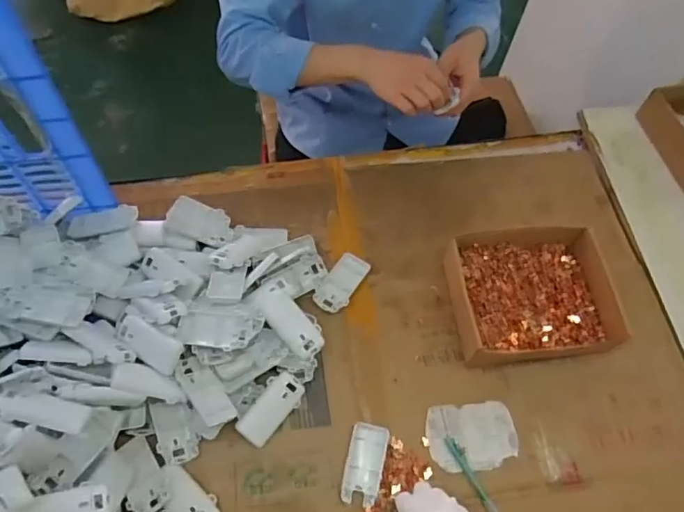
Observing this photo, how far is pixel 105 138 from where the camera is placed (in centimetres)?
177.0

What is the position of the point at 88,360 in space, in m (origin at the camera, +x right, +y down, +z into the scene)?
(-0.296, 0.122, 0.630)

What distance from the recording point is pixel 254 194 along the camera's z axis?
2.776 ft

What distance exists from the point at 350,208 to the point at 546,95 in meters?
0.770

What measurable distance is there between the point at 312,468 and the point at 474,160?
0.555 metres

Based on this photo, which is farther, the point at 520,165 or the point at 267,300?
the point at 520,165

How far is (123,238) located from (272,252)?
206mm

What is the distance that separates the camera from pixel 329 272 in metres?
0.779

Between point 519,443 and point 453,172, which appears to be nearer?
point 519,443

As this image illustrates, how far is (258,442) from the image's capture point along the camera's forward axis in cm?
66.5

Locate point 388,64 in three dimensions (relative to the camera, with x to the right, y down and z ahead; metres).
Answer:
(0.064, -0.263, 0.740)

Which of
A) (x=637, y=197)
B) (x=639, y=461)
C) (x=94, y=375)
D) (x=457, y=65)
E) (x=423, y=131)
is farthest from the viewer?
(x=423, y=131)

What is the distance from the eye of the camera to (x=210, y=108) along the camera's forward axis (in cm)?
180.4

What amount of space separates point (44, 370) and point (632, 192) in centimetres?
87.5

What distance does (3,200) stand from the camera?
691mm

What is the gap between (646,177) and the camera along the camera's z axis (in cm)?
88.3

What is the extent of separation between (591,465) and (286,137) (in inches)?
30.07

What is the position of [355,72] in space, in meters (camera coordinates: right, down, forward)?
(0.019, -0.259, 0.761)

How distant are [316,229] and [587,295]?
1.318ft

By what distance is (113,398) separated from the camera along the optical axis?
618 mm

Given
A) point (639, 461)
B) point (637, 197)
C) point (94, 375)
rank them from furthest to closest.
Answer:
1. point (637, 197)
2. point (639, 461)
3. point (94, 375)

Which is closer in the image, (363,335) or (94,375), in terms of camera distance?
(94,375)

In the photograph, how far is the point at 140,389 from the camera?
631 millimetres
